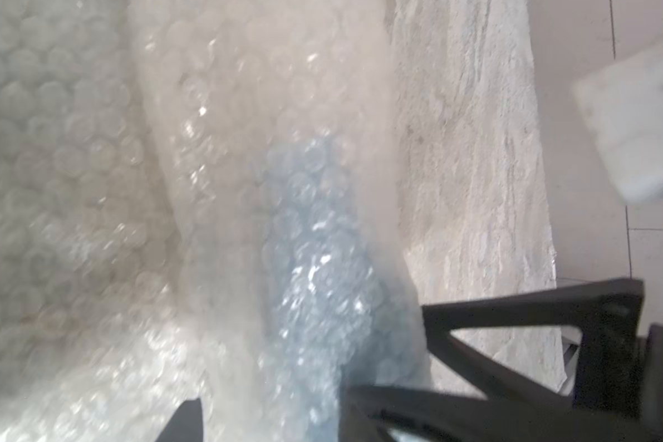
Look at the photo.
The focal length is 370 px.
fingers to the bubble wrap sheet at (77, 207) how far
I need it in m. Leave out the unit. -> 0.083
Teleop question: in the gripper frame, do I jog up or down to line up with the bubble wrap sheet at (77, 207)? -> up
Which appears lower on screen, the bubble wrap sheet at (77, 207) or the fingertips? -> the fingertips
